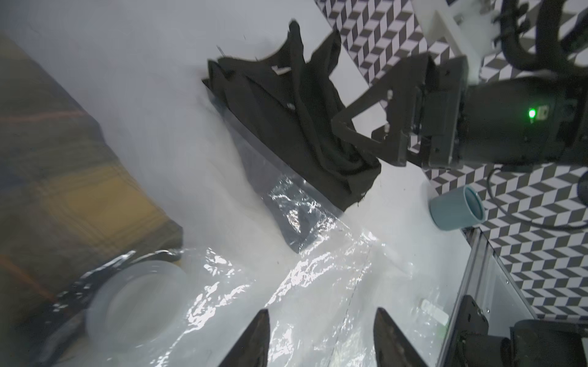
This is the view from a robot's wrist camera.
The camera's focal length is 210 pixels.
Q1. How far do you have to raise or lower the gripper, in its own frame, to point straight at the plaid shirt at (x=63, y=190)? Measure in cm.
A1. Up 3.0 cm.

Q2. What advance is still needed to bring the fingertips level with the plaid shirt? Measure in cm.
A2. 5.2 cm.

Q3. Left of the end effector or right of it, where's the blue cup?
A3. Right.

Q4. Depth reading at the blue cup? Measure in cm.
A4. 39.6 cm.

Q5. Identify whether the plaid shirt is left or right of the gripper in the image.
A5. Left.

